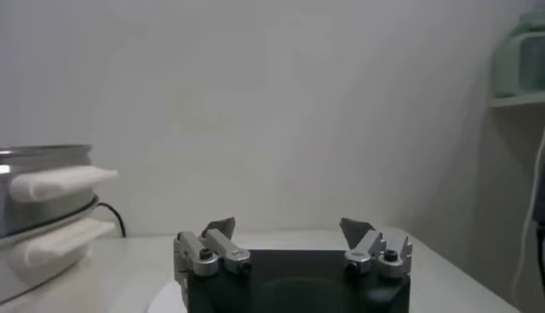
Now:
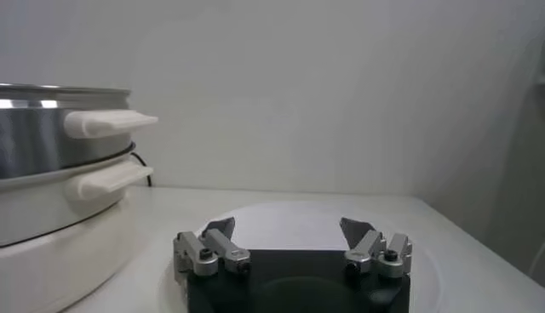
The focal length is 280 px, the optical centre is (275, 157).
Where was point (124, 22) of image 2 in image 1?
[94, 76]
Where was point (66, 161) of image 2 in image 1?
[13, 226]
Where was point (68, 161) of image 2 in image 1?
[15, 226]
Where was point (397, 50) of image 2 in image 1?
[358, 85]
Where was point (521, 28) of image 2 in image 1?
[467, 59]
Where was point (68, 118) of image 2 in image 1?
[14, 184]
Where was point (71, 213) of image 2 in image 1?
[19, 282]
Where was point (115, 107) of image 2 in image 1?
[73, 163]
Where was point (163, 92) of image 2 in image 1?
[134, 140]
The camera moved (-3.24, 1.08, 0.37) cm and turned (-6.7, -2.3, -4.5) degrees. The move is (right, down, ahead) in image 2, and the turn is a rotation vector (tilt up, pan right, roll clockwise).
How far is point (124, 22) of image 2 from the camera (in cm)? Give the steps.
Same point in image 1: (94, 76)
Lens distortion: small
Without the rotation = (94, 76) rotated by (6.7, 2.3, 4.5) degrees = (110, 28)
Disparity in x = 110 − 124 = -14 px
Pixels from centre = 110 − 275 = -165 px
Depth = (focal length × move right − pixels from centre × move ahead) ÷ disparity = (280 × (-3.24) − (-165) × 0.37) ÷ (-14) = (-907.2 − (-61.05)) ÷ (-14) = -846.15 ÷ (-14) = 60.4 cm
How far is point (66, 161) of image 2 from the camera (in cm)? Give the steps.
Same point in image 1: (13, 226)
Lens distortion: small
Without the rotation = (13, 226) rotated by (6.7, 2.3, 4.5) degrees = (34, 171)
Disparity in x = 34 − 66 = -32 px
Pixels from centre = 34 − 275 = -241 px
Depth = (focal length × move right − pixels from centre × move ahead) ÷ disparity = (280 × (-3.24) − (-241) × 0.37) ÷ (-32) = (-907.2 − (-89.17)) ÷ (-32) = -818.03 ÷ (-32) = 25.6 cm
